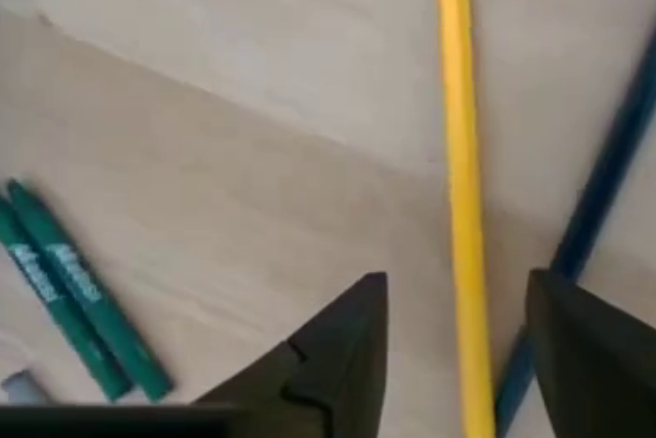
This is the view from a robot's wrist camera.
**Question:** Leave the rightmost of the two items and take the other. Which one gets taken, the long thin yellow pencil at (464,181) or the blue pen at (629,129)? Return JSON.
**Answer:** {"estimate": "the long thin yellow pencil"}

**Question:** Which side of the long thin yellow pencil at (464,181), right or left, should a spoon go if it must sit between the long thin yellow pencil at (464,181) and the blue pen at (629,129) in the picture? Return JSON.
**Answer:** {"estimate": "right"}

